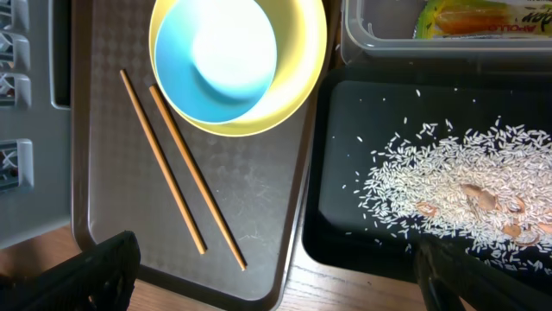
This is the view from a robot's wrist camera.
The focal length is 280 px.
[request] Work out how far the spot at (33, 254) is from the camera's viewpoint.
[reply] Roughly 42.8 cm
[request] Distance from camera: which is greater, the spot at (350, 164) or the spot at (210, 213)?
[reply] The spot at (210, 213)
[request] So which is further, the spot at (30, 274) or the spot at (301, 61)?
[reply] The spot at (30, 274)
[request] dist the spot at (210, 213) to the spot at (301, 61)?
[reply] Roughly 20.2 cm
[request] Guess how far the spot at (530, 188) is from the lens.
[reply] Roughly 24.7 cm
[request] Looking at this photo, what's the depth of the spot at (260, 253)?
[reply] Roughly 32.8 cm
